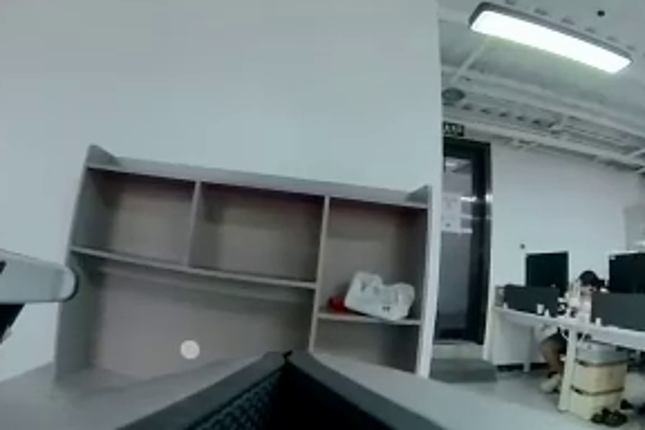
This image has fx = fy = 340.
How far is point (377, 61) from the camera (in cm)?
100.1
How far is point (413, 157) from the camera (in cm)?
94.2
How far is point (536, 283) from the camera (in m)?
2.886
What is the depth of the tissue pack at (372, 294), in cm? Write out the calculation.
Real span ≈ 15.9 cm
Endpoints: (347, 287), (411, 307)
Span in the image = √((411 − 347)² + (307 − 287)²) = 67 px
Depth = focal length × real span / span in the image = 340 × 15.9 / 67 = 80.7 cm
